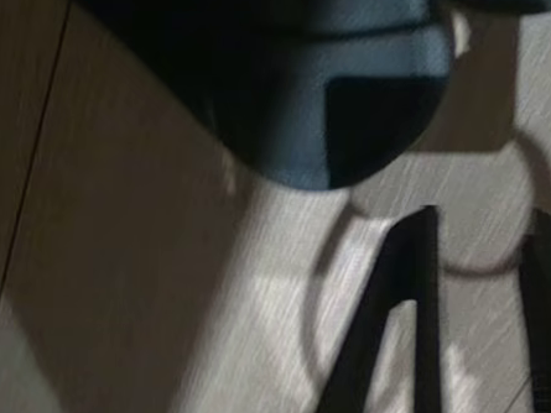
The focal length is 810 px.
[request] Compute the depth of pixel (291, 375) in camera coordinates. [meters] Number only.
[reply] 0.302
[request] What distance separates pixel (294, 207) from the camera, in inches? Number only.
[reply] 10.6
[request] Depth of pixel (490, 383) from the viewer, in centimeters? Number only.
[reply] 29.8
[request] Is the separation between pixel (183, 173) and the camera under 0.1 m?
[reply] no
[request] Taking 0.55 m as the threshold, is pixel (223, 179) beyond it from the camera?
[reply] no
